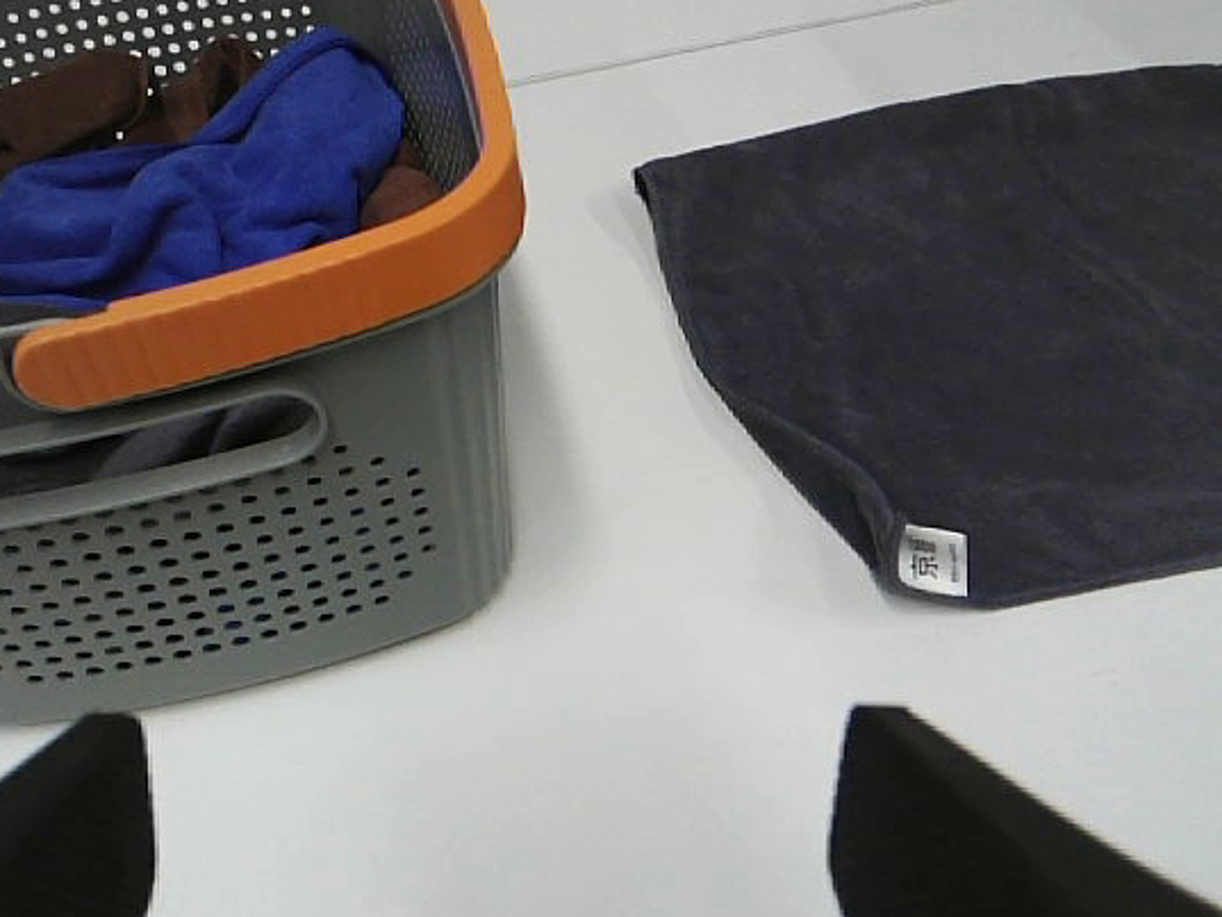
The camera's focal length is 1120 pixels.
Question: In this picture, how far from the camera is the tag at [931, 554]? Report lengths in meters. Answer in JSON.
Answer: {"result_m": 0.427}

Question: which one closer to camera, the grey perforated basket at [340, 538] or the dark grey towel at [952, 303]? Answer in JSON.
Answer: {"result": "grey perforated basket"}

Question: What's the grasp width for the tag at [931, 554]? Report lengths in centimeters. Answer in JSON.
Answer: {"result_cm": 2.6}

